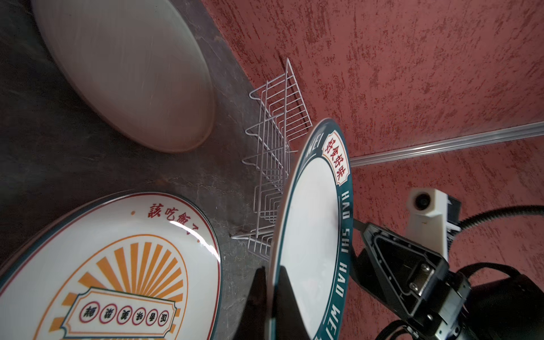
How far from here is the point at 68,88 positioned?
167 millimetres

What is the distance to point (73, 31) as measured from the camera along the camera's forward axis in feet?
0.554

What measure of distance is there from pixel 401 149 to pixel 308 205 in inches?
35.27

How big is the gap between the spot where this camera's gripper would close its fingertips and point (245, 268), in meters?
0.311

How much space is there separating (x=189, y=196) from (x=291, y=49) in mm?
410

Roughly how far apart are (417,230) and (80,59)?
38.7 cm

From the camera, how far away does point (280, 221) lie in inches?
3.39

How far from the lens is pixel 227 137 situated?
388 mm

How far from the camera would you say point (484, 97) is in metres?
0.587

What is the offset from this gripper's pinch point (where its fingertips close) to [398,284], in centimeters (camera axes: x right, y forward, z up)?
(12.0, 8.3, -5.1)

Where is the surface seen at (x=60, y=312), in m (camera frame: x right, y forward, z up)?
(-0.147, 0.133, -0.095)

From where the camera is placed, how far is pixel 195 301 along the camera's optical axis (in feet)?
0.776

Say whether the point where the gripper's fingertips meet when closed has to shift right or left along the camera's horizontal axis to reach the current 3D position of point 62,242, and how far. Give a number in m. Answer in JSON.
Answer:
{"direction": "left", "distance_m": 0.146}

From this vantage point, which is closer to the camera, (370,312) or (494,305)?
(494,305)

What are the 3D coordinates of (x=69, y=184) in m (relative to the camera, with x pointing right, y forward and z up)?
(-0.168, 0.159, -0.013)

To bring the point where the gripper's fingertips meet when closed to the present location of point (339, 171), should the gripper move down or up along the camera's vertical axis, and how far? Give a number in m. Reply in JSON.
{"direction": "up", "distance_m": 0.047}

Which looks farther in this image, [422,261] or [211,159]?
[211,159]

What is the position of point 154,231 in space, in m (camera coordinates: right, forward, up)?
(-0.122, 0.202, -0.062)

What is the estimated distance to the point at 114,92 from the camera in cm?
19.4

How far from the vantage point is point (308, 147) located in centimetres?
12.1

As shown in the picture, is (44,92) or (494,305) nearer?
(44,92)

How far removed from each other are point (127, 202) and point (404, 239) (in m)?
0.262

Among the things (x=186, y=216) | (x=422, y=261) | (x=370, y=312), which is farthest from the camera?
(x=370, y=312)

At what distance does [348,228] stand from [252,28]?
0.446 m

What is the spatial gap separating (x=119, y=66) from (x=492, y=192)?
1.109 meters

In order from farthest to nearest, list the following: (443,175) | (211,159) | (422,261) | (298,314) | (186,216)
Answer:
(443,175)
(211,159)
(186,216)
(422,261)
(298,314)

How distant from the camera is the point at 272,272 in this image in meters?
0.080
